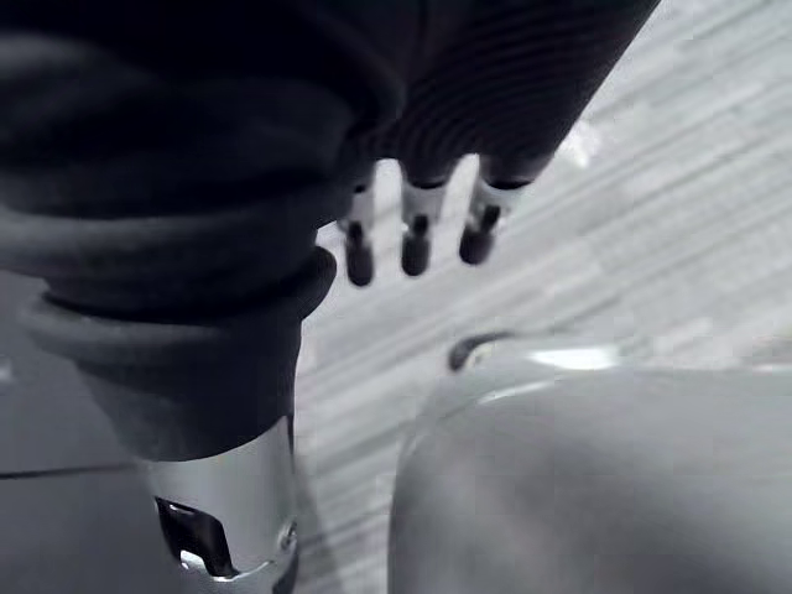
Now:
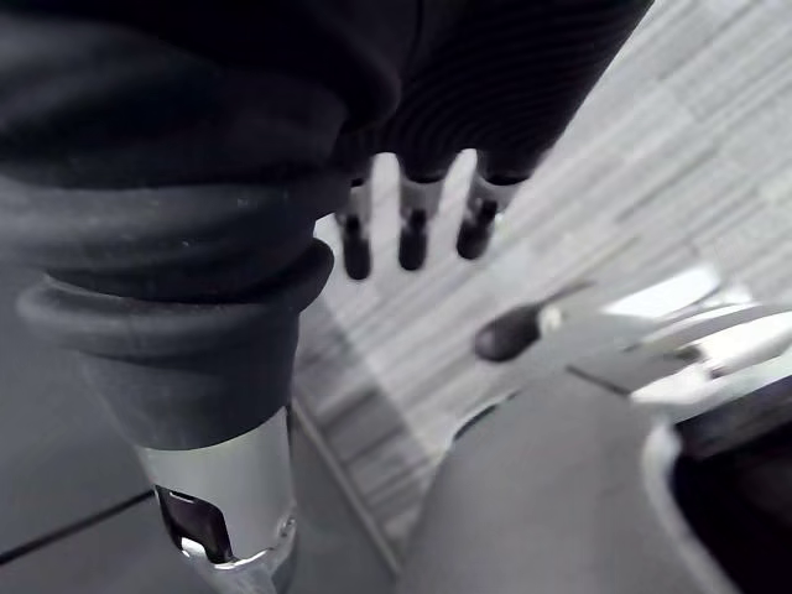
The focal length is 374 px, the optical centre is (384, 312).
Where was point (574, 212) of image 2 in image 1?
[497, 325]
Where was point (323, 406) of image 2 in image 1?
hidden
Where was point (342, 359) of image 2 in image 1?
hidden
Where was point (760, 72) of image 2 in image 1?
[660, 246]
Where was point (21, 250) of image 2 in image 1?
on the gripper
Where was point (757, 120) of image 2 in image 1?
[653, 284]
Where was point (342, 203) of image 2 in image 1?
on the gripper
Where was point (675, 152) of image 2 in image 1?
[583, 295]
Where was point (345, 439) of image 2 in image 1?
hidden
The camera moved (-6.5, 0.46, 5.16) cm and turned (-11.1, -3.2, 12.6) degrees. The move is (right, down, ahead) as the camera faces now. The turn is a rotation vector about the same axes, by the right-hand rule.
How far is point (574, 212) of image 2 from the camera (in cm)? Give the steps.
Same point in image 1: (497, 325)
Lens distortion: small
Without the rotation = (497, 325) rotated by (11.1, 3.2, -12.6) degrees = (514, 224)
Disparity in x = 514 - 574 = -60 px
Pixels from centre = 514 - 384 = 130 px
Depth = (focal length × move right - pixels from centre × move ahead) / disparity = (374 × (-6.5) - 130 × 5.16) / (-60) = (-2431 - 670.8) / (-60) = -3101.8 / (-60) = 51.7 cm
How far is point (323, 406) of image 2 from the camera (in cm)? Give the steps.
Same point in image 1: hidden, so can't triangulate
Estimated depth ≈ 64.7 cm
